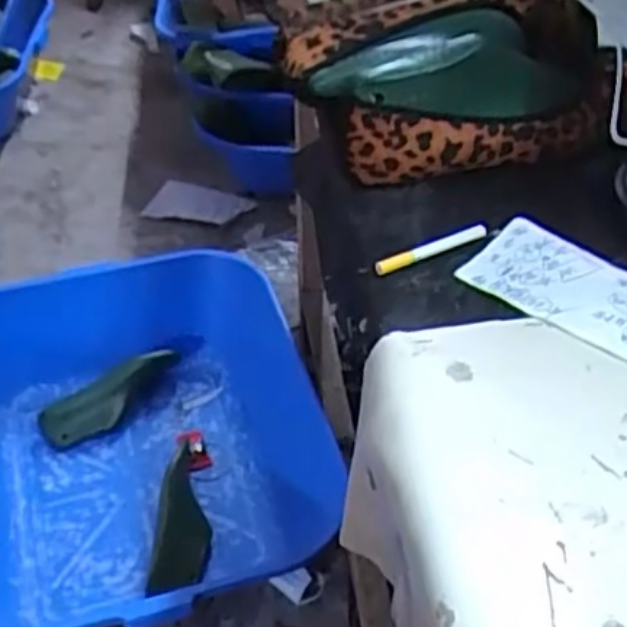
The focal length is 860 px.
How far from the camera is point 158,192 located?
70.28 inches

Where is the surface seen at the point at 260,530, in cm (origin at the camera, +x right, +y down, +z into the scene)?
(-7.5, 30.7, 121.4)

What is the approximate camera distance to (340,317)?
0.670 m

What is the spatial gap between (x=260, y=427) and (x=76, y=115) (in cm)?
101.7

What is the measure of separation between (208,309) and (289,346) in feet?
0.510

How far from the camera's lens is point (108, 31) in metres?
2.362

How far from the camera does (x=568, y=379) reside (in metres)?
0.476

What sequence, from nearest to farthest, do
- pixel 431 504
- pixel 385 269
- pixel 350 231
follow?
pixel 431 504
pixel 385 269
pixel 350 231

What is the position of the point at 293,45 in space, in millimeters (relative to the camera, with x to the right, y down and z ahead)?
(-15, -206, 679)

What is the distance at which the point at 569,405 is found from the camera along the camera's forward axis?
46.0 cm

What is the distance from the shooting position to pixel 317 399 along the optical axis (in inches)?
49.74

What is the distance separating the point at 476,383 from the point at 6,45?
1.871 meters

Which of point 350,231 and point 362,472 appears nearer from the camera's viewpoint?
point 362,472

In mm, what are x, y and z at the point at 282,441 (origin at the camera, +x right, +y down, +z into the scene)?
(-46, 191, 1279)

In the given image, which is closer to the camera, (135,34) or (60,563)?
(60,563)

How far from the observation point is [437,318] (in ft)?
1.661

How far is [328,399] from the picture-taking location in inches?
49.04

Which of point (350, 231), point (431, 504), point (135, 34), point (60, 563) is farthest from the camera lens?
point (135, 34)

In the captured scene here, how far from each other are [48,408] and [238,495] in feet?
1.080

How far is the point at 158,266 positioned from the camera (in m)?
1.380

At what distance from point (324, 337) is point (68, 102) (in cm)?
113.1

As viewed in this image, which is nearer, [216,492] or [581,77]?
[581,77]

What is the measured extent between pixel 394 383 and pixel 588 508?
12.5cm
